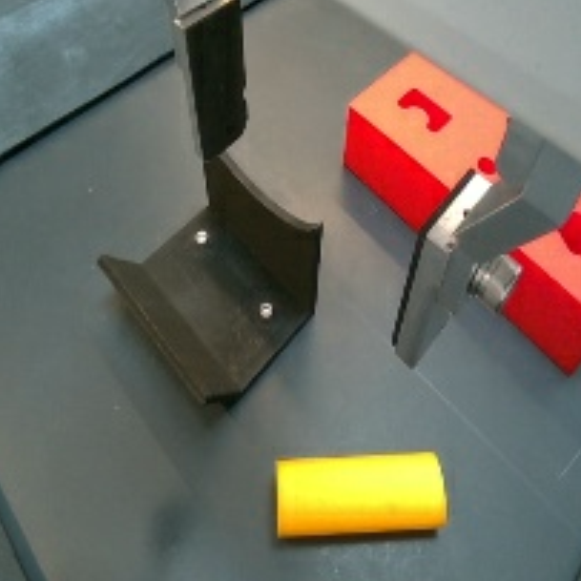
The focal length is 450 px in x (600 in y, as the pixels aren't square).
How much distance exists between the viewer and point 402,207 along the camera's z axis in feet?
1.26

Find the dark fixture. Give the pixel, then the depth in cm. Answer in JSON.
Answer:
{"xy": [216, 293], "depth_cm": 34.1}

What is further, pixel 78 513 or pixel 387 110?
pixel 387 110

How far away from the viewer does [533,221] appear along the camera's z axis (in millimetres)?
92

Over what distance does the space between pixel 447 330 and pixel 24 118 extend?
1.322ft

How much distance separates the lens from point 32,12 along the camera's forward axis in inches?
16.55

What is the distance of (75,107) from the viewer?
0.44 m

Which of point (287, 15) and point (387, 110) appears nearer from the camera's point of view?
point (387, 110)

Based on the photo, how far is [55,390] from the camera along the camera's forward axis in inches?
12.19

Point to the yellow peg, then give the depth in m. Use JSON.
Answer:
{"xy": [362, 496], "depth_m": 0.258}

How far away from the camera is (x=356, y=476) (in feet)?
0.86

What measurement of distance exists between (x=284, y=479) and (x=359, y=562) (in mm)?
59

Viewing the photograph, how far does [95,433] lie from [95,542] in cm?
5.4

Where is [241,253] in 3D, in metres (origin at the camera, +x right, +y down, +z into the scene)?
(-0.039, -0.022, 0.359)

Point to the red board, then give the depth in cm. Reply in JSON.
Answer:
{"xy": [430, 138], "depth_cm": 36.2}

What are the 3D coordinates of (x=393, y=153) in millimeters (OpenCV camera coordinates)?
(84, -84, 365)

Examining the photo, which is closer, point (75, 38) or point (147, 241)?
point (147, 241)

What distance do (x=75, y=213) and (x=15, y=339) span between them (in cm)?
9.8

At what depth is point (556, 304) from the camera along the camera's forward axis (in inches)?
12.07

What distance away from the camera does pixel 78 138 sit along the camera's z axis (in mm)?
428
